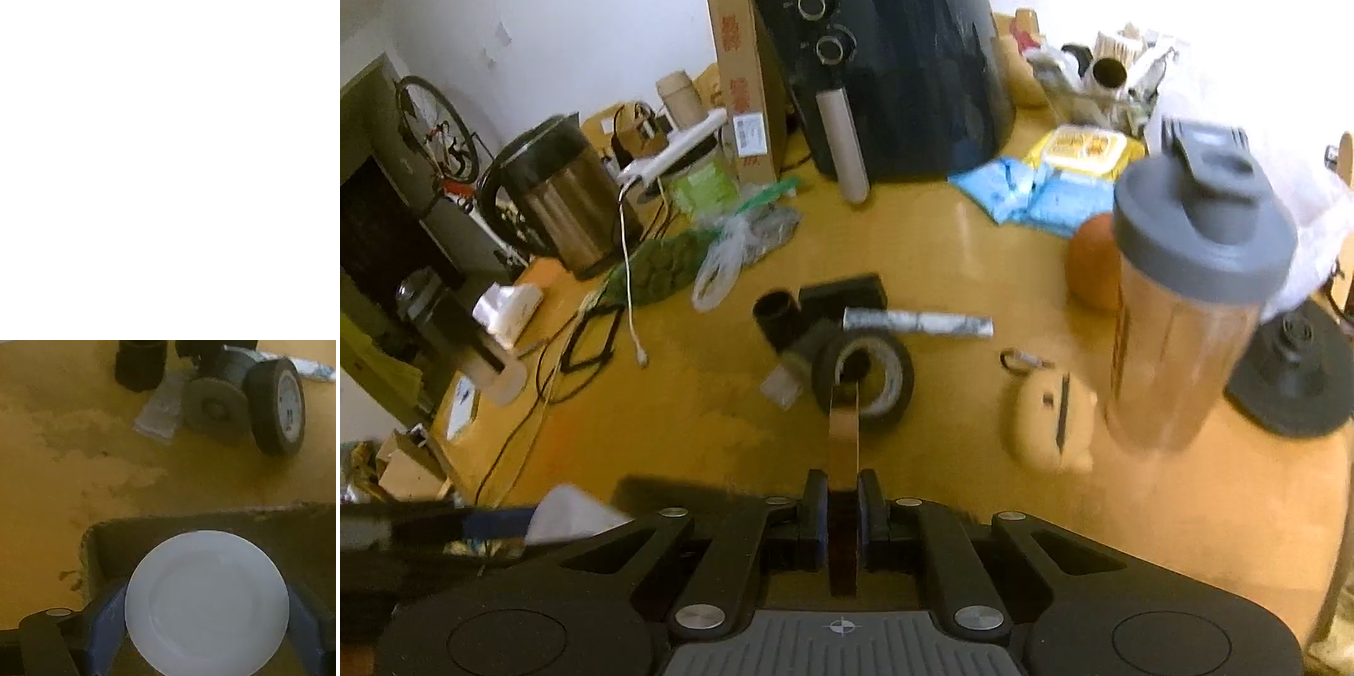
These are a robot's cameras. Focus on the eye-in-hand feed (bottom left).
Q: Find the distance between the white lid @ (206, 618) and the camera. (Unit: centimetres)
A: 13.2 cm
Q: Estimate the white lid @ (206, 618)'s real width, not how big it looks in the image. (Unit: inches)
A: 1.9 in
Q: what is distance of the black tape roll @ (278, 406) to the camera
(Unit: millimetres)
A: 311 mm
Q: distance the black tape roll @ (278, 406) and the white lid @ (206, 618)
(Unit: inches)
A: 8.2 in
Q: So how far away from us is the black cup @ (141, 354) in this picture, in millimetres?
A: 343 mm
